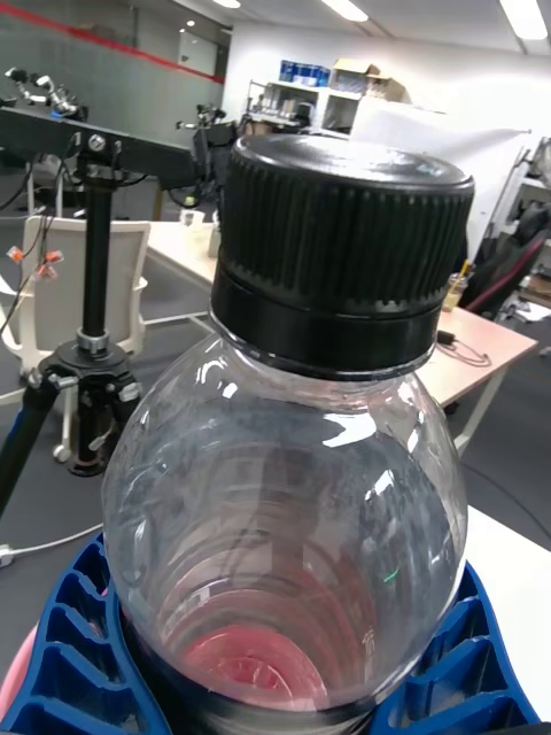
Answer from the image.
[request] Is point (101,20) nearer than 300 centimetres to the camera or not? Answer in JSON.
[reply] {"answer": false}
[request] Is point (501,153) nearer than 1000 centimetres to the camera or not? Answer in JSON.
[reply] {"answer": true}
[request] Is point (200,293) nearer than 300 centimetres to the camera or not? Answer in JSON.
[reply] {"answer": false}
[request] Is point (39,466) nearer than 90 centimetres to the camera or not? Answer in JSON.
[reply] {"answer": false}
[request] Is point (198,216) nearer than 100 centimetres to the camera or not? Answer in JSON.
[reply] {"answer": false}
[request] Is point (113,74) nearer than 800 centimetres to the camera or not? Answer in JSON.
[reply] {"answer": true}
